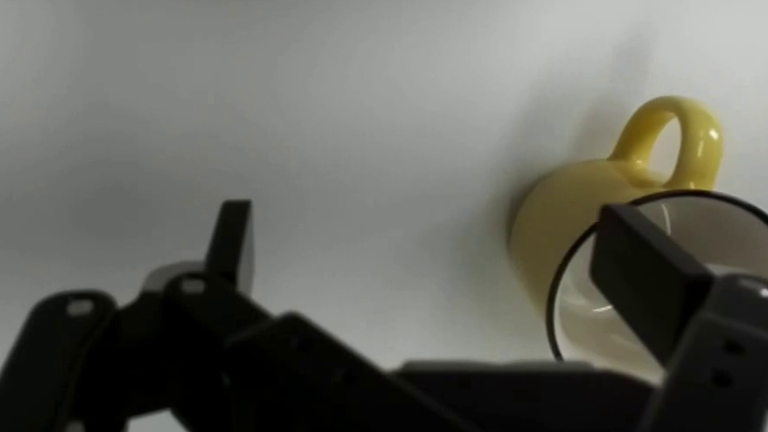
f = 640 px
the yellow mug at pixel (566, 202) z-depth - 28.1cm.
